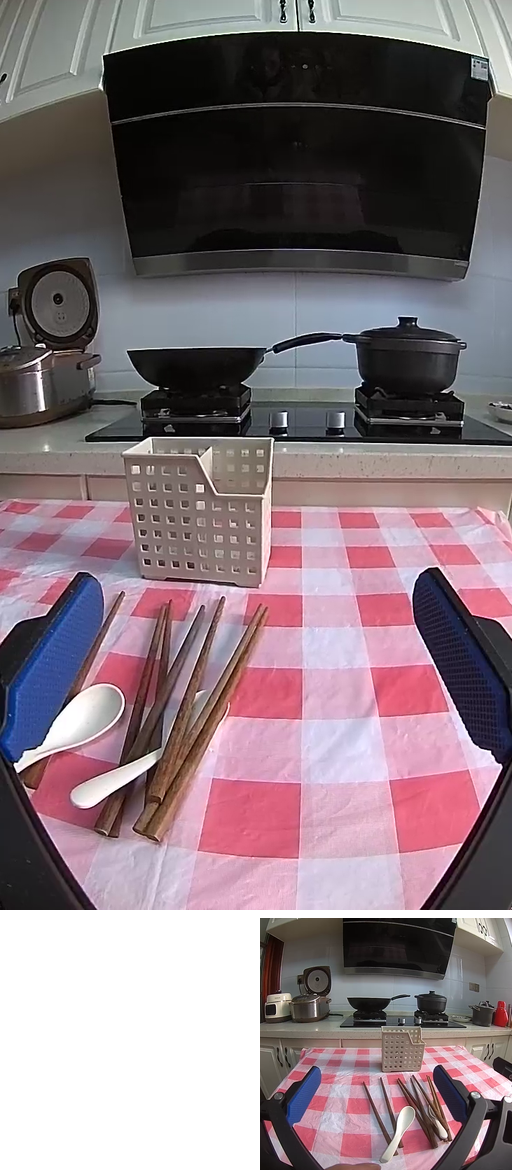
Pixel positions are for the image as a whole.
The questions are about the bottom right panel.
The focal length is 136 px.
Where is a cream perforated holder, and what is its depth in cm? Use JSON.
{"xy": [401, 1052], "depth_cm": 43.9}
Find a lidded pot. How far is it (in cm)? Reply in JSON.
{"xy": [432, 1003], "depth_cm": 85.8}
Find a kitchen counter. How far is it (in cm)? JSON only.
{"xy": [312, 1027], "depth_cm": 69.5}
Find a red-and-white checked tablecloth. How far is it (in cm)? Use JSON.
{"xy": [338, 1122], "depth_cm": 23.5}
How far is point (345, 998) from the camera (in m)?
1.18
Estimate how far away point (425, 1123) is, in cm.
22.9
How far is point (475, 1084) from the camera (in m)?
0.33
